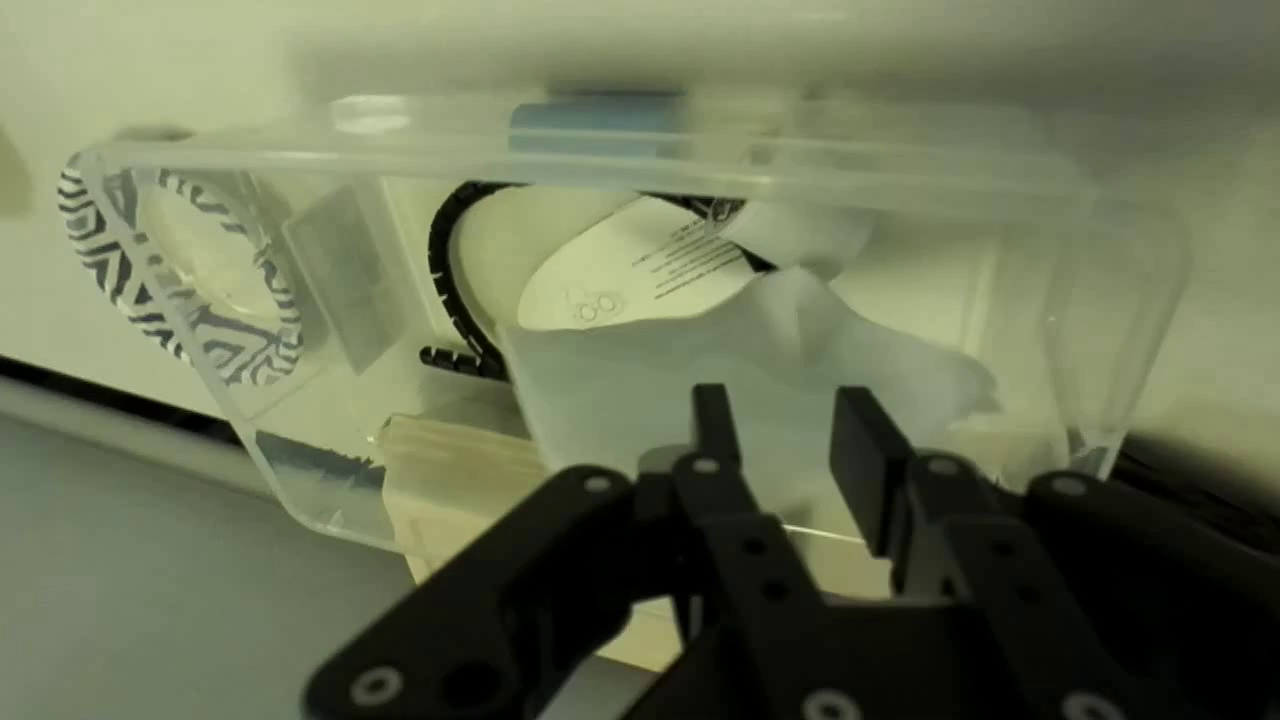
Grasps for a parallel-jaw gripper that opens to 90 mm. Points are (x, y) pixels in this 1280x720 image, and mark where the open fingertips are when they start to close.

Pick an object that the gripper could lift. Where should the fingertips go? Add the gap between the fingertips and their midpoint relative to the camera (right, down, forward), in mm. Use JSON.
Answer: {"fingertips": [[1078, 330], [1224, 362]], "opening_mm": 52, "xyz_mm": [195, -7, 283]}

